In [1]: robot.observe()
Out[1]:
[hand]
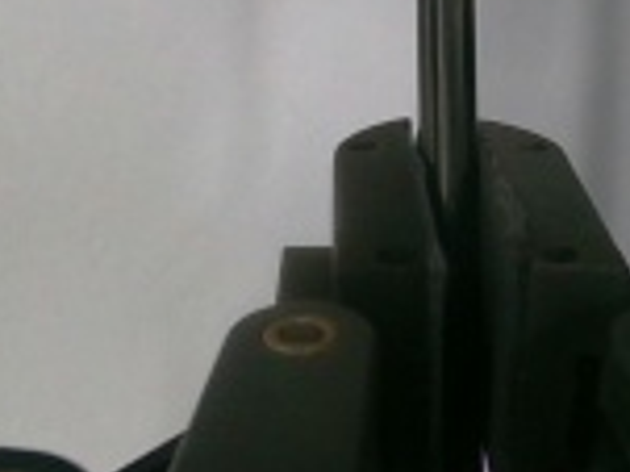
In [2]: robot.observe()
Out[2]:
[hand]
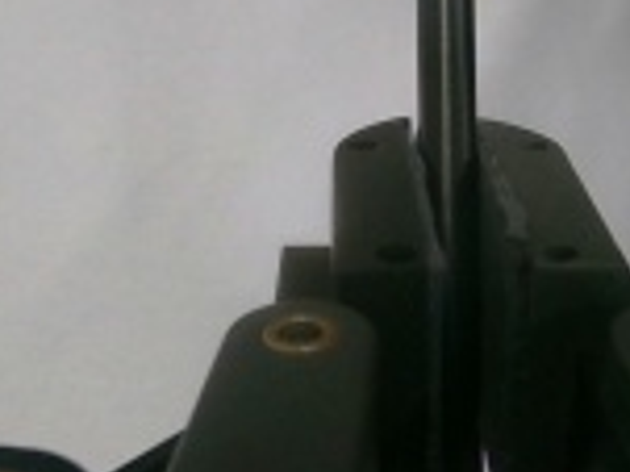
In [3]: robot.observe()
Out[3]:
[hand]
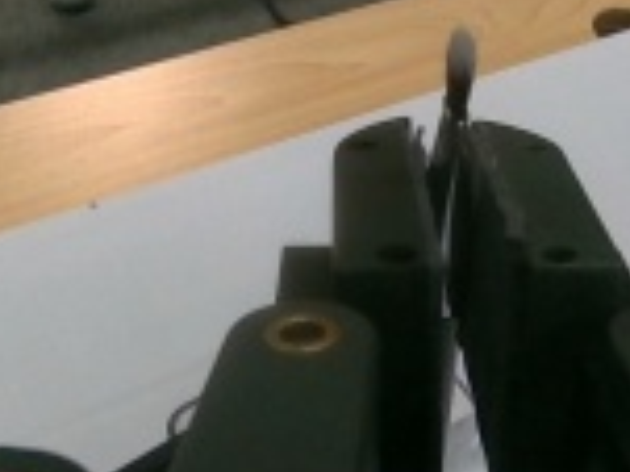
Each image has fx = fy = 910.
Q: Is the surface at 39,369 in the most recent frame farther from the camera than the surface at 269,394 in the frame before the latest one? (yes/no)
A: Yes
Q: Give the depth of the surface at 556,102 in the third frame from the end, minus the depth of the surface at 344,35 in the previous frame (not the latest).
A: -5.3 centimeters
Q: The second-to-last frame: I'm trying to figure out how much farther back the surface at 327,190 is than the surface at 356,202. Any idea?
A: 10.6 centimeters
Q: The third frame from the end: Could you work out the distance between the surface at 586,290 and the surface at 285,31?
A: 12.2 centimeters
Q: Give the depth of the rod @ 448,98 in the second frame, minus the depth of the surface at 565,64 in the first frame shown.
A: -6.9 centimeters
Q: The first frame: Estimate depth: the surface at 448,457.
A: 9.2 centimeters
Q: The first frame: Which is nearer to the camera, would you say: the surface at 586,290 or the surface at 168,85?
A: The surface at 586,290
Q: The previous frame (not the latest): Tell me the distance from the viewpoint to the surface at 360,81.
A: 21.9 centimeters
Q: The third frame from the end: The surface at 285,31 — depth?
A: 19.0 centimeters
